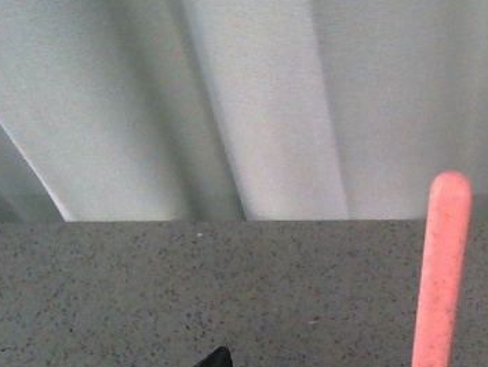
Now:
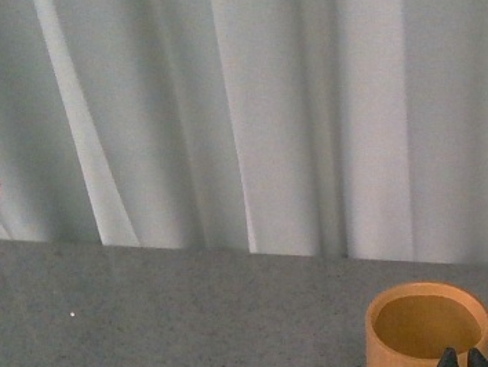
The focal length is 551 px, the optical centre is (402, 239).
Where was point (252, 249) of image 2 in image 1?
[66, 215]
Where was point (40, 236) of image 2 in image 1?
out of view
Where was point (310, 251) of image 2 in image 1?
[166, 214]
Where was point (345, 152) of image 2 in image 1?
[190, 36]
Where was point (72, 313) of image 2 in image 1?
out of view
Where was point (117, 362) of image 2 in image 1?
out of view
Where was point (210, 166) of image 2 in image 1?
out of view
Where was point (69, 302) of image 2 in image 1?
out of view
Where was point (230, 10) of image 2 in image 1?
out of view
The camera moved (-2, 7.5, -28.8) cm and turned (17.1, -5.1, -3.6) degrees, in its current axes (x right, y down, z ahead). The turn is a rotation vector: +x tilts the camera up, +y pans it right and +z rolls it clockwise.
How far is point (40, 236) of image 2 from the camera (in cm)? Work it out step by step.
Same point in image 1: out of view, so can't triangulate
Estimated depth ~ 71.9 cm
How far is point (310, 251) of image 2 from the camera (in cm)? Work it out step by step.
Same point in image 1: (166, 214)
Lens distortion: small
Without the rotation = (166, 214) rotated by (-17.1, 5.1, 3.6) degrees = (214, 366)
Disparity in y = 366 - 251 = 115 px
Pixels from centre = 366 - 239 = 127 px
Depth = (focal length * move down - pixels from centre * move ahead) / disparity = (551 * 7.5 - 127 * (-28.8)) / 115 = (4132.5 - (-3657.6)) / 115 = 7790.1 / 115 = 67.7 cm
